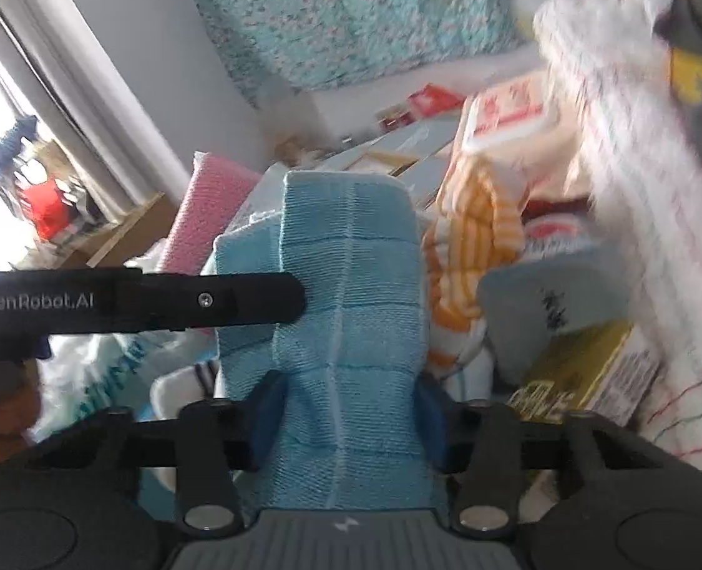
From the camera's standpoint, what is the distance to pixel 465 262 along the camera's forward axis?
193 millimetres

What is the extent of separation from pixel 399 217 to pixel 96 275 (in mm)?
99

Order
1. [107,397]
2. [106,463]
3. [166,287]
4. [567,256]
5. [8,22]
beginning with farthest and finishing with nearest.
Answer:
[8,22] → [107,397] → [567,256] → [166,287] → [106,463]

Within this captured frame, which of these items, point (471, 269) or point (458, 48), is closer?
point (471, 269)

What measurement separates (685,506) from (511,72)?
1.74 m

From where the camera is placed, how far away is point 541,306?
184 millimetres

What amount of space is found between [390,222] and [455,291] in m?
0.05

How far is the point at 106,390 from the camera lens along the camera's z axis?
0.25 metres

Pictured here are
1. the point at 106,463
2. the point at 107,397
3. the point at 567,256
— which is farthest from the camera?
the point at 107,397

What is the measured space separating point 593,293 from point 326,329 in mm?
115

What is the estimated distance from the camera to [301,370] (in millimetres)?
140

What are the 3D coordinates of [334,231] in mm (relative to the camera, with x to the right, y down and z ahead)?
(-5, -18, 156)

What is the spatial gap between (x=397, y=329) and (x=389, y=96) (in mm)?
1761

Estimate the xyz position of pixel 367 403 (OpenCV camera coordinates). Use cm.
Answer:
(0.5, 3.4, 13.3)

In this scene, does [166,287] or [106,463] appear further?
[166,287]

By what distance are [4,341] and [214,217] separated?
0.597ft

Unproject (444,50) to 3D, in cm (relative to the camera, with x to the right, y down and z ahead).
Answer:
(34.5, -86.9, 155.5)

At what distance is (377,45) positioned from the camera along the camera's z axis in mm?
1633

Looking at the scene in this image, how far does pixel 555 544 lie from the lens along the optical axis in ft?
0.17

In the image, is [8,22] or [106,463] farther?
[8,22]

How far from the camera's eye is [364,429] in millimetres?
130

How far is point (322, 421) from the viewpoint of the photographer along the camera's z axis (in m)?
0.13

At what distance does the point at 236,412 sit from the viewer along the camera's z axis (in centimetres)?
10.0
